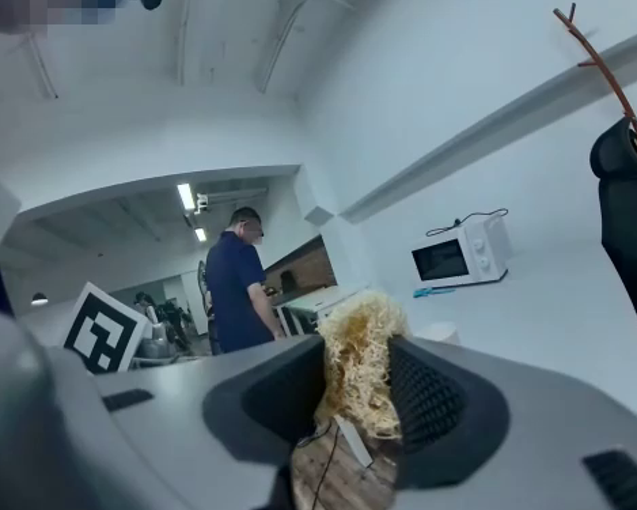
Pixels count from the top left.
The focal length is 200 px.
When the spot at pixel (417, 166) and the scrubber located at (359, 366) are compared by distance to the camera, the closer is the scrubber located at (359, 366).
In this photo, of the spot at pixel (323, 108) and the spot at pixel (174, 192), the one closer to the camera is the spot at pixel (323, 108).
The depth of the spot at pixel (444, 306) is 2.1 feet.
